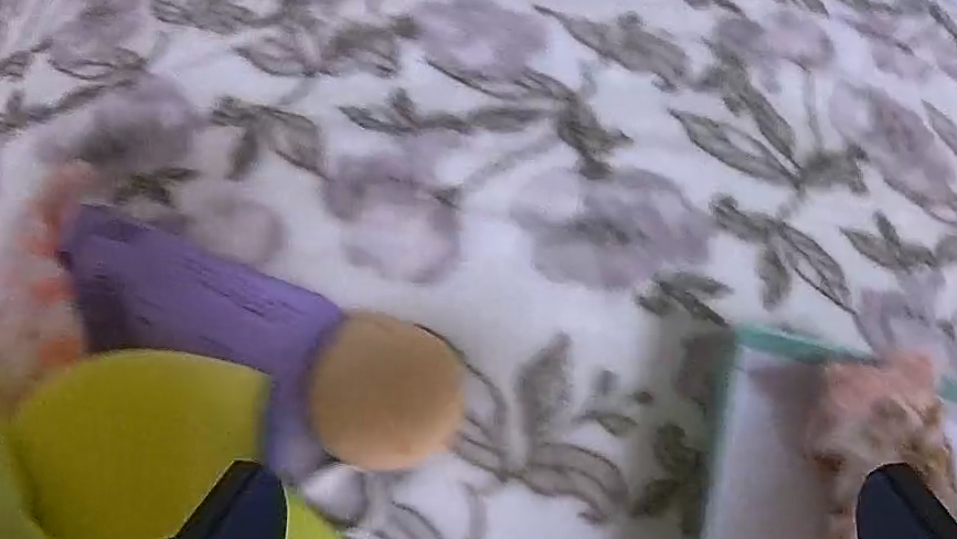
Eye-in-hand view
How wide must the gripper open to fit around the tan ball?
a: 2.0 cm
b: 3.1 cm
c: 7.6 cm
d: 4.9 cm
d: 4.9 cm
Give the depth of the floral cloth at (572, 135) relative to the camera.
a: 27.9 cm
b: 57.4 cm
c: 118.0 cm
a: 27.9 cm
